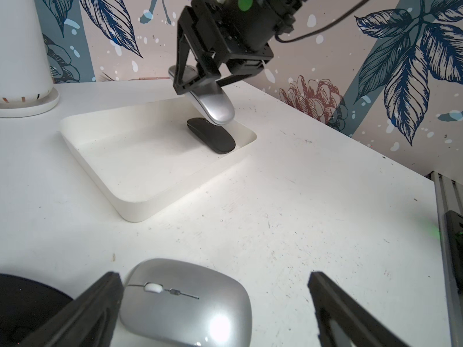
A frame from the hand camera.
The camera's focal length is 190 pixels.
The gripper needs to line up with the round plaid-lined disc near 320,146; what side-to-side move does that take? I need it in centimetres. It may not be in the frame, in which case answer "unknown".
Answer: unknown
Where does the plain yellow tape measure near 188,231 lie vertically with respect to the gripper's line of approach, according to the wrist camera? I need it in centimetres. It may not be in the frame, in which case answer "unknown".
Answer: unknown
